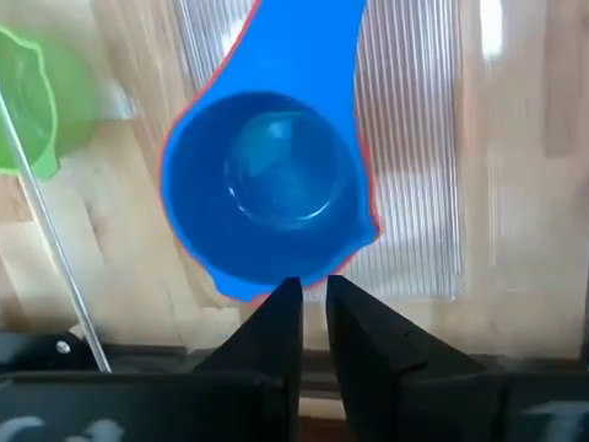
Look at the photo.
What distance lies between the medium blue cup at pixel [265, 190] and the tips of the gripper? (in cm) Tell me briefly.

The distance separating the medium blue cup at pixel [265, 190] from the fingertips is 9.5 centimetres.

